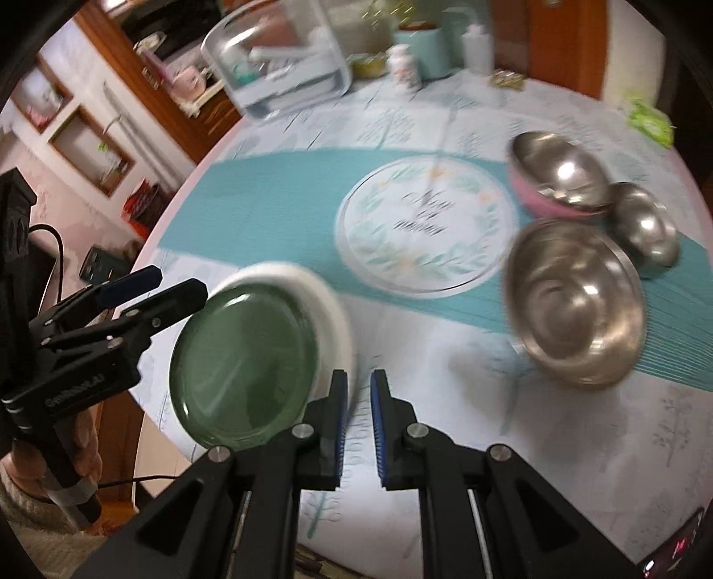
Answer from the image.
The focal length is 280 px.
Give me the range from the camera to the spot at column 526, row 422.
Roughly 18.2 cm.
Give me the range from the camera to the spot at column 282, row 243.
Roughly 32.5 cm.
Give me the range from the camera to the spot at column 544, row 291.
Roughly 21.3 cm.
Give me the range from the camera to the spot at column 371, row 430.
Roughly 21.8 cm.
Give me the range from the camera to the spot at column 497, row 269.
Roughly 23.9 cm.
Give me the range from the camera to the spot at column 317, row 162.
Roughly 37.4 cm.
